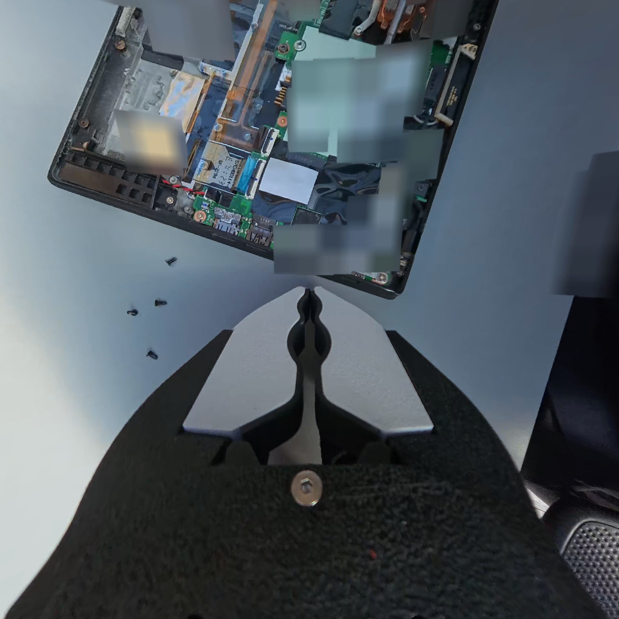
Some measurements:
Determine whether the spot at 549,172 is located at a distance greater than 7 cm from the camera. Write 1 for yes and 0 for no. 1
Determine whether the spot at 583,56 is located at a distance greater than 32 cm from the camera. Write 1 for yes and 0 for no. 0
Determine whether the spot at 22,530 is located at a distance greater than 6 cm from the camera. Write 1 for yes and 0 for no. 1
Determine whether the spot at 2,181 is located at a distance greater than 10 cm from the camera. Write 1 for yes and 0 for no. 1
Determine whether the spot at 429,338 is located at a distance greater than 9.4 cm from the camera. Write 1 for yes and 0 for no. 1
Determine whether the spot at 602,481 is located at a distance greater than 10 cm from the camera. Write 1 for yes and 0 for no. 1
